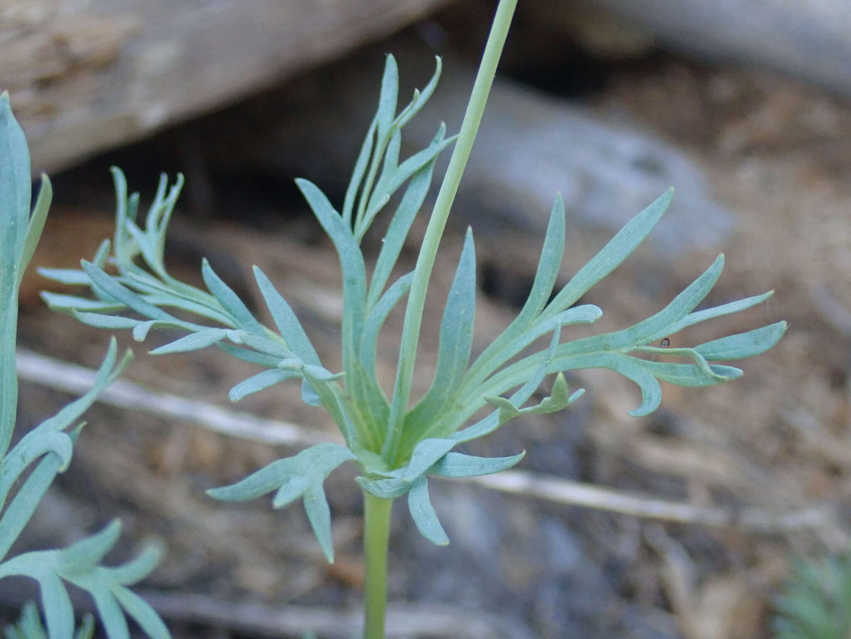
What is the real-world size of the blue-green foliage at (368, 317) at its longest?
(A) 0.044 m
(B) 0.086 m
(B) 0.086 m
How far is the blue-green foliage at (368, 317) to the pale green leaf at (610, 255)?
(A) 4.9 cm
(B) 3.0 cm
(B) 3.0 cm
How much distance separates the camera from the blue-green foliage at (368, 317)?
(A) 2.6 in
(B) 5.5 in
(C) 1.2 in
(B) 5.5 in
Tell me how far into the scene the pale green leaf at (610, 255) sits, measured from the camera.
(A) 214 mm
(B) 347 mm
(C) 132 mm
(C) 132 mm
